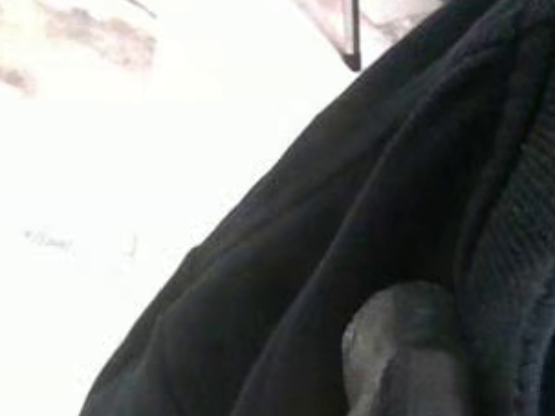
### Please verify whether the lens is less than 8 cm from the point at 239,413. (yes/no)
no

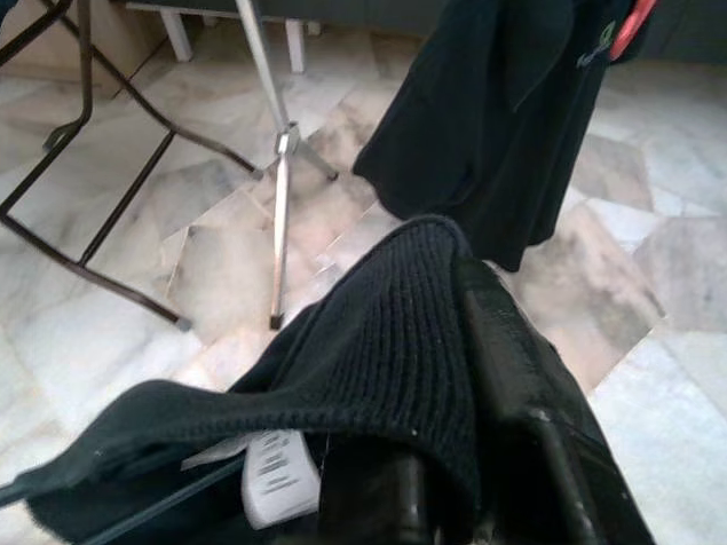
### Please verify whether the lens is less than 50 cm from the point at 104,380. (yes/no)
no

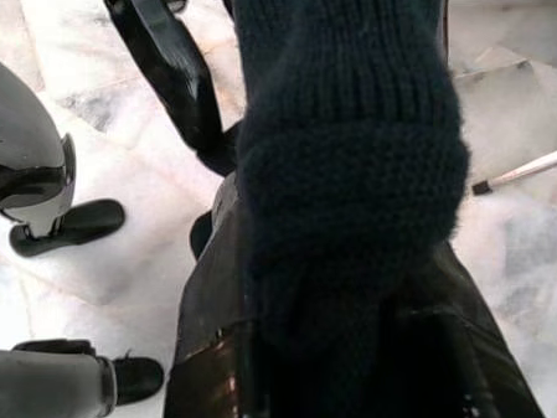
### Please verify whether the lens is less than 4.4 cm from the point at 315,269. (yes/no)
no

